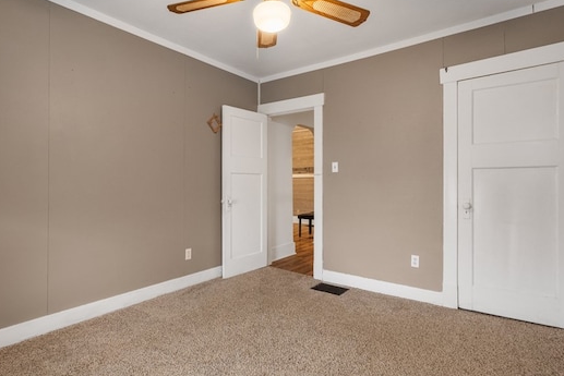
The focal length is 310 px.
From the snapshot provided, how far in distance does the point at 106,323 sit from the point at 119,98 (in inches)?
73.6

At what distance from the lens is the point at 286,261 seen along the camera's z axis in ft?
14.6

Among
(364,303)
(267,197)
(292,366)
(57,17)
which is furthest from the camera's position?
(267,197)

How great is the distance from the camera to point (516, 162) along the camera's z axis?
263 cm

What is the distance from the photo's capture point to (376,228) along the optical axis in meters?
3.31

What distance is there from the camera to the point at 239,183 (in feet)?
12.2

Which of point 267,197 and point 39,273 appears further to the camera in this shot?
point 267,197

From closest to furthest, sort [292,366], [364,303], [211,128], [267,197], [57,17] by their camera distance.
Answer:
[292,366] → [57,17] → [364,303] → [211,128] → [267,197]

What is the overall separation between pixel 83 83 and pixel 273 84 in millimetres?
2282

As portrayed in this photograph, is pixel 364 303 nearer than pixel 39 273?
No

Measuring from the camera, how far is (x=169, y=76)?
3086 millimetres

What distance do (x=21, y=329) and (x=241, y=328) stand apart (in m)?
1.54

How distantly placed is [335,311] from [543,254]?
1.66 m

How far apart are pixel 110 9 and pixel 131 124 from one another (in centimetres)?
94

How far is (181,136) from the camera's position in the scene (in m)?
3.21

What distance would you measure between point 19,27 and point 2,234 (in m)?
1.44

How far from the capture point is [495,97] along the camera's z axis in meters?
2.71

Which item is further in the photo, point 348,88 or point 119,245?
point 348,88

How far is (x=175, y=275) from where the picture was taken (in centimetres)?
317

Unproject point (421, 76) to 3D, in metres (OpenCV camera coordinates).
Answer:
(1.31, -1.05, 3.04)

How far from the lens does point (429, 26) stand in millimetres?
2850

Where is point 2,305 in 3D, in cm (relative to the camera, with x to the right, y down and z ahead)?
(-189, 79, 203)

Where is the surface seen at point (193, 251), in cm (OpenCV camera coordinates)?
(-96, 68, 336)
